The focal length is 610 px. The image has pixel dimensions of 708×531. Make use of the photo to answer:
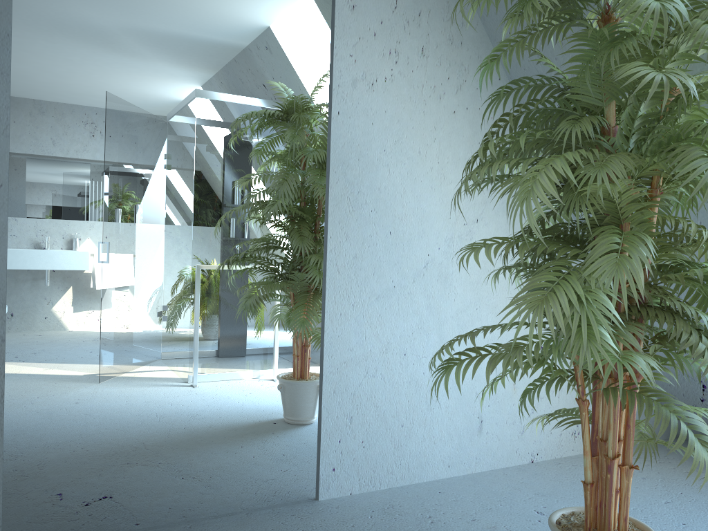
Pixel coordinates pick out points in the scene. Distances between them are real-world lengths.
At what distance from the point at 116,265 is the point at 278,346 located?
0.67m

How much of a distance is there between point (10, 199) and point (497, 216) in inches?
76.9

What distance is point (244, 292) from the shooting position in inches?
89.8

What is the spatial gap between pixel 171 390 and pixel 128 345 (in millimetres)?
226

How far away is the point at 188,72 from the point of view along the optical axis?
2156mm

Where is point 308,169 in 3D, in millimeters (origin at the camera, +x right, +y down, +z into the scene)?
(-179, -375, 2382)

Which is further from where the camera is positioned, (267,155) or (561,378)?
(267,155)

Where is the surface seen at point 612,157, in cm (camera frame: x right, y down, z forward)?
(59, -25, 140)

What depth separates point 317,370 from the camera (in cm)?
244

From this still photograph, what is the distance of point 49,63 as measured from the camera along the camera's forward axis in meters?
1.95

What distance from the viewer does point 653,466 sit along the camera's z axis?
9.80 feet

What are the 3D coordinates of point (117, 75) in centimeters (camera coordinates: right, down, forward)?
(-79, -64, 205)

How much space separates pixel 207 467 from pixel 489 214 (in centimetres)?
161

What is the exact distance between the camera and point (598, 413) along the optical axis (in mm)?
1716

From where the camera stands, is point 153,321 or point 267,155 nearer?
point 153,321

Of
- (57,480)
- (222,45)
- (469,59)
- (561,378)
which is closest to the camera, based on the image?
(561,378)

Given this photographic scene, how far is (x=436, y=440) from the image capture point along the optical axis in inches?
106

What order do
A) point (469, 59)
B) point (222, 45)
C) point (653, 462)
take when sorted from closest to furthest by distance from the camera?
1. point (222, 45)
2. point (469, 59)
3. point (653, 462)

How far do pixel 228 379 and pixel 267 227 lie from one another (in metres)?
0.58

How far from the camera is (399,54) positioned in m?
2.54

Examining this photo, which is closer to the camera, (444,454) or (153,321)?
(153,321)

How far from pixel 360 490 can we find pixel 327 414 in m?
0.37

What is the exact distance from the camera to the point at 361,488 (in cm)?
253
